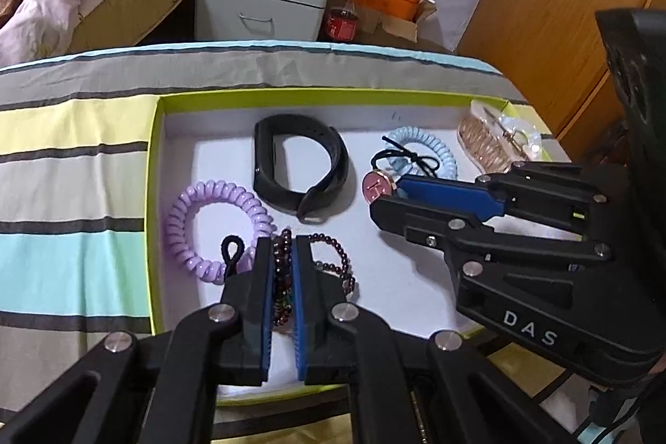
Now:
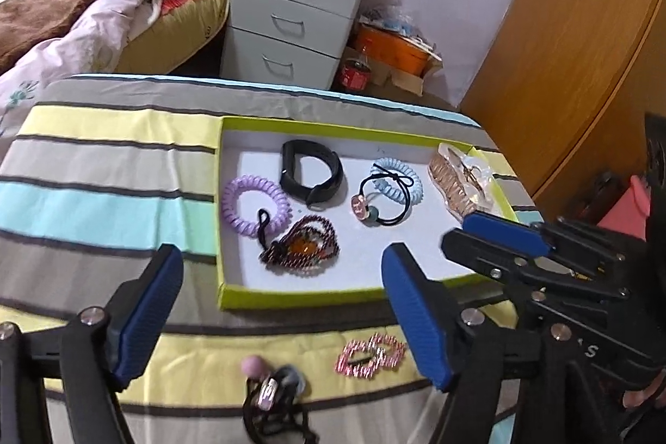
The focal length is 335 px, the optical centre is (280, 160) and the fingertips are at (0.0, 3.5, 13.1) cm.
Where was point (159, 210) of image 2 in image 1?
[82, 252]
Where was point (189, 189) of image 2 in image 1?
[122, 212]
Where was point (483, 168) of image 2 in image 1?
[529, 132]
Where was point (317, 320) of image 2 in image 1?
[325, 400]
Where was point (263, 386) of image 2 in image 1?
out of view
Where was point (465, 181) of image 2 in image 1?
[512, 153]
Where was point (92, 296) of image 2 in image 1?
[15, 387]
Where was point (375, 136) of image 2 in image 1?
[384, 98]
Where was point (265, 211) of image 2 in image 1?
[236, 238]
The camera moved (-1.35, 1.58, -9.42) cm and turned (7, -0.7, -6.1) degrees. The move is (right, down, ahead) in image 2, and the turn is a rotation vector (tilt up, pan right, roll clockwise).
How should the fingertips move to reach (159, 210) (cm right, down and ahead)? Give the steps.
Match in image 1: (82, 252)
Lens distortion: too large to triangulate
Depth by eye ≈ 23.1 cm
Right of the camera ≈ -8.9 cm
Down from the camera ≈ 3.7 cm
Offset = (right, down, depth) - fingertips = (-8.9, 3.7, 23.1) - (0.0, 3.5, 13.1) = (-8.9, 0.2, 10.0) cm
Is that point where the fingertips would close? no
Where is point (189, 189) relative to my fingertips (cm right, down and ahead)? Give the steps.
Match in image 1: (122, 212)
Lens distortion: too large to triangulate
Depth by eye ≈ 25.2 cm
Right of the camera ≈ -7.1 cm
Down from the camera ≈ 2.2 cm
Offset = (right, down, depth) - fingertips = (-7.1, 2.2, 25.2) - (0.0, 3.5, 13.1) = (-7.1, -1.3, 12.1) cm
Is that point where the fingertips would close? no
